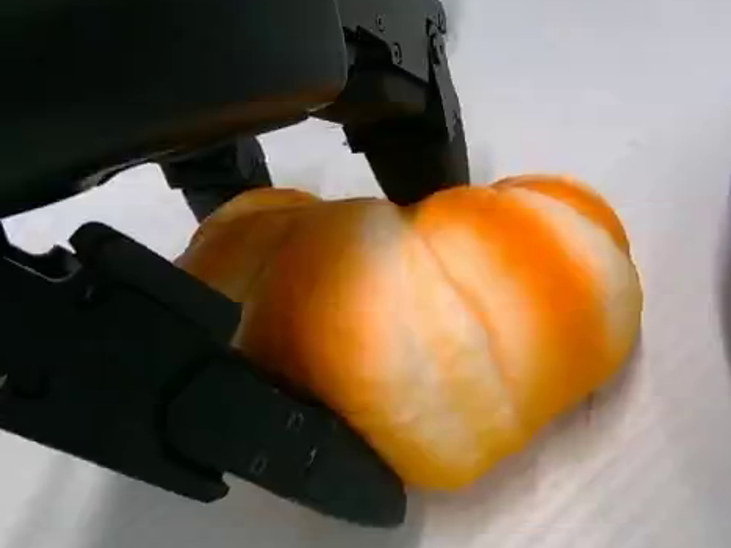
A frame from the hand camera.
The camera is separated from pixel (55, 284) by 0.077 metres.
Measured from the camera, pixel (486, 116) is 0.211 metres away.
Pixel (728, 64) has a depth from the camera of 0.192 metres.
